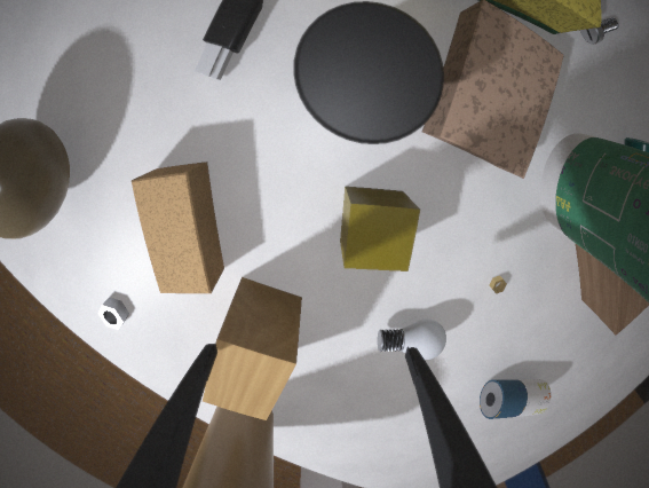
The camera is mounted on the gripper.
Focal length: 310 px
- I need to know if point (306, 256) is closer than 30 cm to the camera.
- Yes.
- What is the distance between the camera and the block seen at (254, 349)?
- 13 cm.
- From the camera's point of view, which is nearer: point (29, 282) or the cube seen at (378, 229)?
- The cube seen at (378, 229).
- Depth reading at the nut seen at (499, 286)?
- 18 cm.
- Estimate the extra distance from the camera to the cup seen at (231, 479) compared with the cylinder seen at (369, 72).
- 7 cm.
- What is the distance between the camera and the bulb seen at (417, 337)?
- 17 cm.
